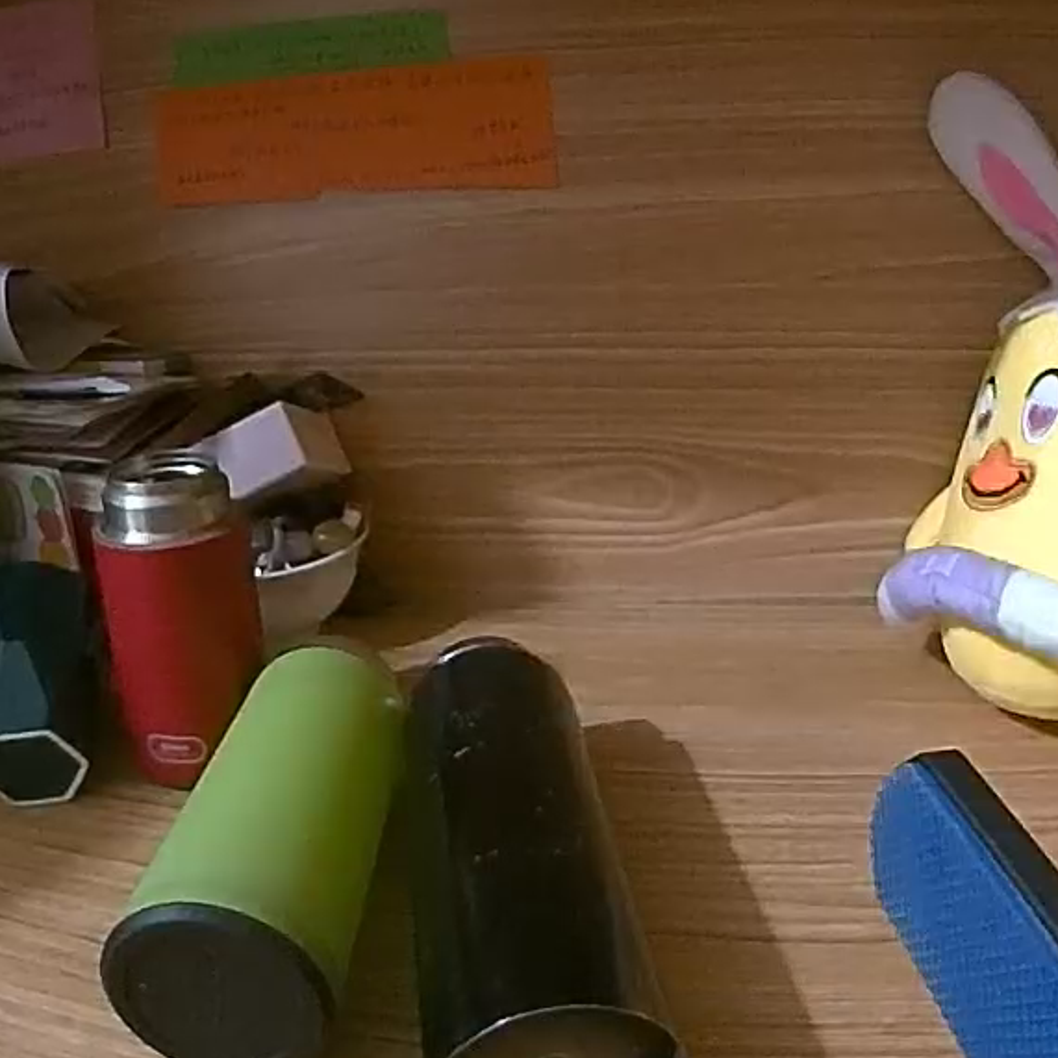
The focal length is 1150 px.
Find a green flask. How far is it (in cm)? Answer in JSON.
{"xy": [267, 860], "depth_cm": 29.9}
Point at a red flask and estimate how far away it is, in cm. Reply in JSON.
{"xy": [171, 610], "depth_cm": 41.3}
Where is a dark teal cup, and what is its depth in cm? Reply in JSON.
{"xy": [26, 695], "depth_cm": 42.3}
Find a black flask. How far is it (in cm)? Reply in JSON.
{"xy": [532, 901], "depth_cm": 27.4}
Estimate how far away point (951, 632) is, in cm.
41.4
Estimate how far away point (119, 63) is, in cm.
57.5
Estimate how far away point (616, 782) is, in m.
0.42
